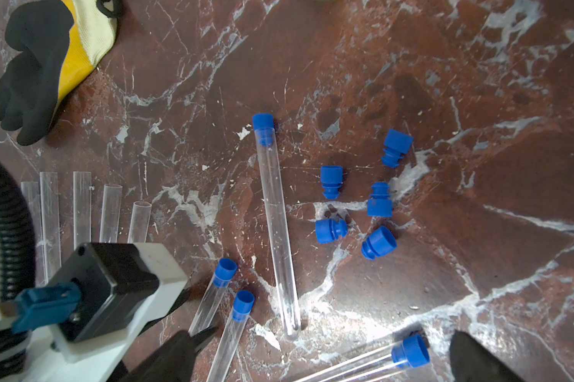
1. what's the in-plane offset to the test tube at (390,359) from the tool tip's line
a) 48 mm to the left and 85 mm up b) 48 mm to the right and 85 mm down c) 48 mm to the left and 85 mm down d) 48 mm to the right and 85 mm up
b
2. 50 mm forward along the gripper axis — would that still leave it short of the blue stopper at (380,243)?
a) Yes b) No
a
3. From the wrist camera, does the blue stopper at (380,243) show up left or right of the gripper?
a) left b) right
b
4. What's the approach-axis offset to the test tube at (390,359) from the fingertips?
a) 25 mm b) 49 mm c) 13 mm d) 6 mm
b
